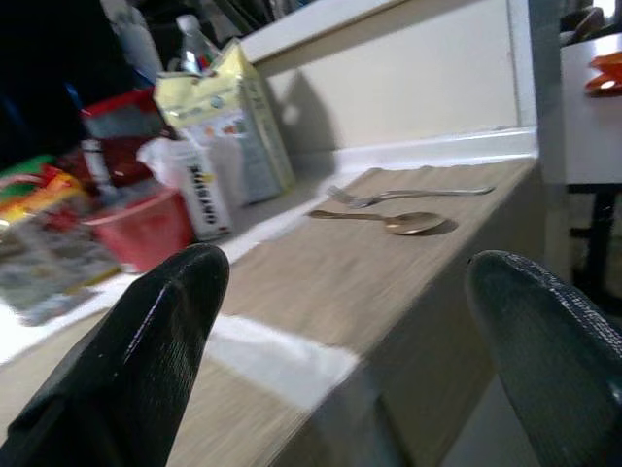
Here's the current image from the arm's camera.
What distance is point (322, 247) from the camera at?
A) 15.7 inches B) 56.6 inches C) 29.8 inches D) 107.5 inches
A
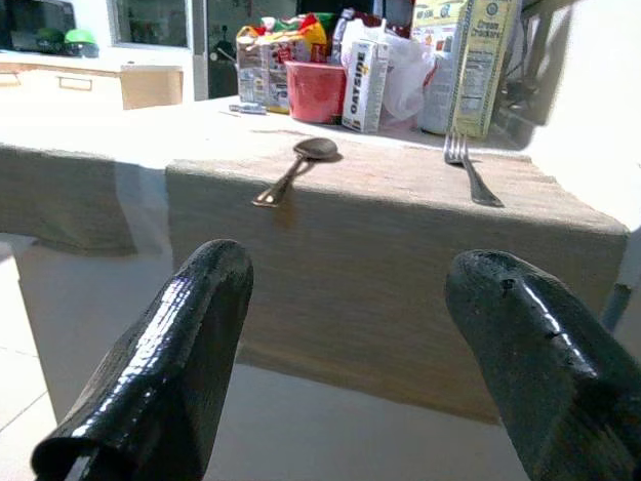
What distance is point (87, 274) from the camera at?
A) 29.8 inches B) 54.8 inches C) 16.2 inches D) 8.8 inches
C
